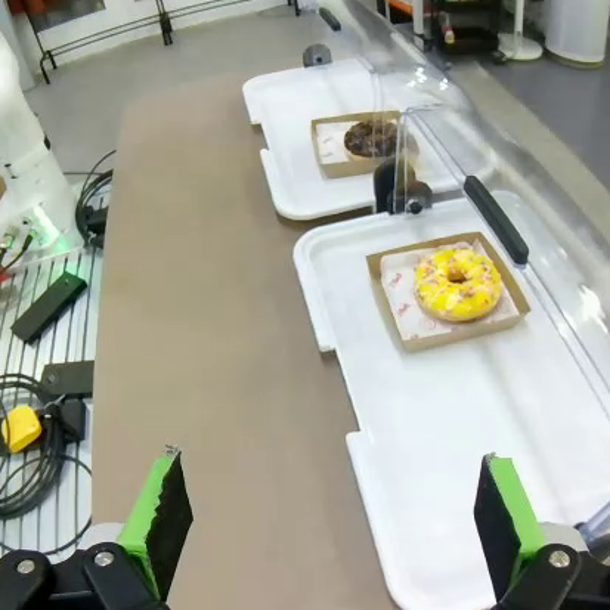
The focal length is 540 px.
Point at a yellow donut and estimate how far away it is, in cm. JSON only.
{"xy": [460, 287], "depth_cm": 54.8}
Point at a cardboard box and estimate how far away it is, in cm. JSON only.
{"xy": [482, 327], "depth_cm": 52.9}
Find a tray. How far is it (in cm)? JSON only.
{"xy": [519, 393], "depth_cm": 49.4}
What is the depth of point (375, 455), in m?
0.475
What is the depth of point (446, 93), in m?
0.539
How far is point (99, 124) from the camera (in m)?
2.730
